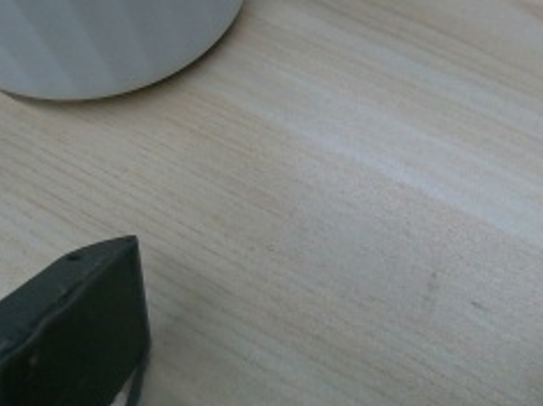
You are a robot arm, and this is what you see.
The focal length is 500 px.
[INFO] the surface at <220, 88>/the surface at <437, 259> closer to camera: The surface at <437, 259>.
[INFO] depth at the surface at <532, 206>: 10.6 cm.
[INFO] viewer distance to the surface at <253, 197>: 11.6 cm.
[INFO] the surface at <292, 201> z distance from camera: 11.4 cm.
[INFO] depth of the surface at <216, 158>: 12.2 cm.
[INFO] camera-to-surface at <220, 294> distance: 10.6 cm.
